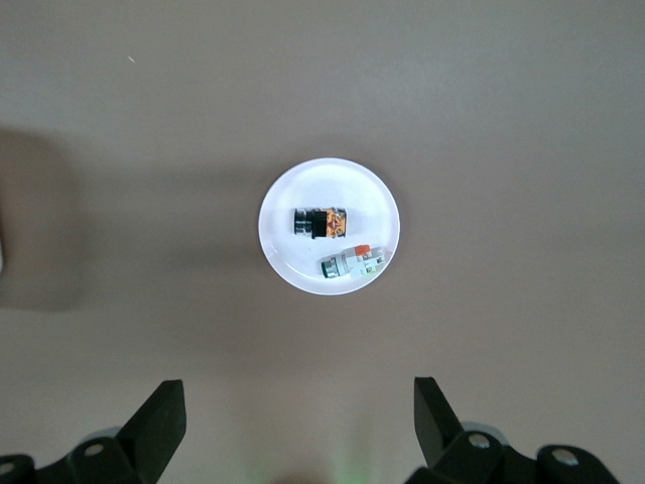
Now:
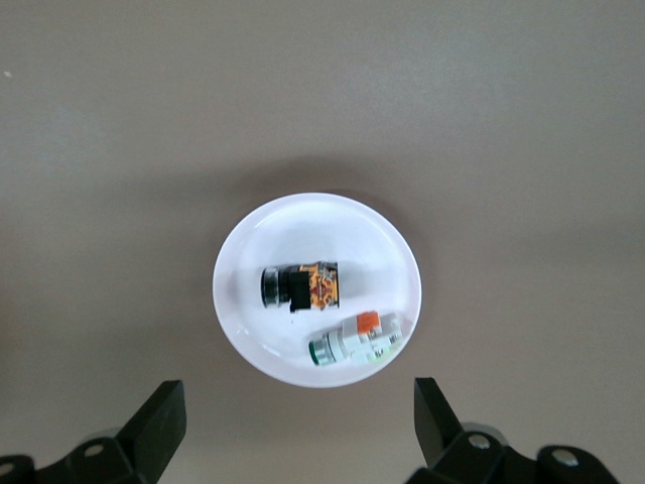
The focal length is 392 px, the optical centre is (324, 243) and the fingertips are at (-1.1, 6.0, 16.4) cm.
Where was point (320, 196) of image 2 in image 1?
[338, 161]
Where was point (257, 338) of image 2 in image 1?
[285, 258]
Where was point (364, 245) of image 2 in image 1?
[364, 198]
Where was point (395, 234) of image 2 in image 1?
[386, 192]
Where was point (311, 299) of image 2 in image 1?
[327, 230]
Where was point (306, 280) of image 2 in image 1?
[325, 216]
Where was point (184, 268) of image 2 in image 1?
[238, 207]
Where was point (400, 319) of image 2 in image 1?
[384, 250]
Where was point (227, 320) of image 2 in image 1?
[266, 243]
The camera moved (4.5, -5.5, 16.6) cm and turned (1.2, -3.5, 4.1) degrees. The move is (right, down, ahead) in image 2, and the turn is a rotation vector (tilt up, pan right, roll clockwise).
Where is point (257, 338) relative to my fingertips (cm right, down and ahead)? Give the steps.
Same point in image 1: (285, 258)
Lens distortion: small
Without the rotation = (285, 258) rotated by (-1.2, 3.5, -4.1) degrees = (310, 268)
Parallax in y = 268 - 338 = -70 px
Pixels from centre = 268 - 243 = 25 px
Depth = (focal length * move down - pixels from centre * move ahead) / parallax = (392 * (-5.5) - 25 * 16.6) / (-70) = (-2156 - 415) / (-70) = -2571 / (-70) = 36.7 cm
Right of the camera = (x - centre x) * depth / focal length = (257 - 324) * 36.7 / 392 = -6.3 cm
Down from the camera = (y - centre y) * depth / focal length = (338 - 243) * 36.7 / 392 = 8.9 cm
Offset = (right, down, depth) - fingertips = (-6.3, 8.9, 36.7) - (-1.1, 6.0, 16.4) = (-5.2, 2.9, 20.3) cm
Would the fingertips close on that exact spot? no
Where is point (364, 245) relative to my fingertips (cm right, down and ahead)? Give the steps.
Same point in image 1: (364, 198)
Lens distortion: small
Without the rotation = (364, 198) rotated by (-1.2, 3.5, -4.1) degrees = (385, 202)
Parallax in y = 202 - 245 = -43 px
Pixels from centre = 202 - 243 = -41 px
Depth = (focal length * move down - pixels from centre * move ahead) / parallax = (392 * (-5.5) - (-41) * 16.6) / (-43) = (-2156 - (-680.6)) / (-43) = -1475.4 / (-43) = 34.3 cm
Right of the camera = (x - centre x) * depth / focal length = (364 - 324) * 34.3 / 392 = 3.5 cm
Down from the camera = (y - centre y) * depth / focal length = (245 - 243) * 34.3 / 392 = 0.2 cm
Offset = (right, down, depth) - fingertips = (3.5, 0.2, 34.3) - (-1.1, 6.0, 16.4) = (4.6, -5.8, 17.9) cm
Would the fingertips close on that exact spot? no
